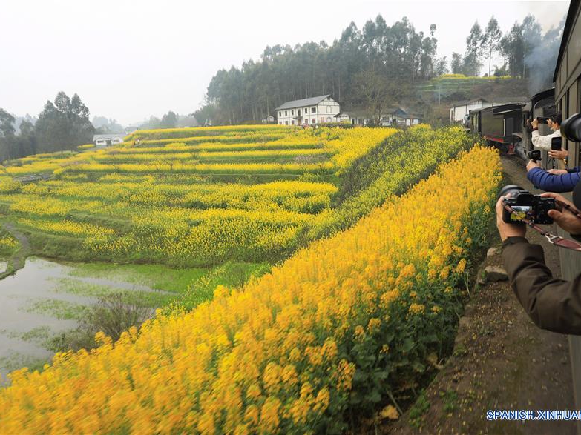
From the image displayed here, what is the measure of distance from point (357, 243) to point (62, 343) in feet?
27.4

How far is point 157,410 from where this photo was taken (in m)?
2.28

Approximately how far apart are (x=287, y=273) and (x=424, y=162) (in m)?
9.19

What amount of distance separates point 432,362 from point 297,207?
1254 cm

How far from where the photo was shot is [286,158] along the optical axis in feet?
80.5

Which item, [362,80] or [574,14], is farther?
[362,80]

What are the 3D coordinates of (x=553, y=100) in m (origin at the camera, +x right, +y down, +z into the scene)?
(8.54, -3.81, 10.88)

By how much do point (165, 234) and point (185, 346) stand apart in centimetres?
1293

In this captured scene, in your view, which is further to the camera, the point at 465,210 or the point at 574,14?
the point at 465,210

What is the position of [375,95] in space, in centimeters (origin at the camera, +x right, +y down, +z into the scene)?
(1183, -1706, 4769)

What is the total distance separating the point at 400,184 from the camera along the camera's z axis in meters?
10.8

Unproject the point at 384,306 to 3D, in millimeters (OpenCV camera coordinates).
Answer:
(957, 900, 3460)

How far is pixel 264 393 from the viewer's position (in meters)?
2.61

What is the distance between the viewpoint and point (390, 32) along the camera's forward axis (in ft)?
218

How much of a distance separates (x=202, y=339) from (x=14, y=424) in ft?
4.38

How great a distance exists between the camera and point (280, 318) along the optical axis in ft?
9.97

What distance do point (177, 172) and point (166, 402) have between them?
1006 inches

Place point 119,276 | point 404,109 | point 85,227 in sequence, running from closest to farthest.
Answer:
point 119,276 → point 85,227 → point 404,109

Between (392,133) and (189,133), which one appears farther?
(189,133)

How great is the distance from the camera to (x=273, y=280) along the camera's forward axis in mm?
4541

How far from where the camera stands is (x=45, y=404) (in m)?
2.52

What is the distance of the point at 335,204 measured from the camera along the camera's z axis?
619 inches

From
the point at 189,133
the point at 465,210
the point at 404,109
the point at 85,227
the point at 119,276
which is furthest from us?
the point at 404,109
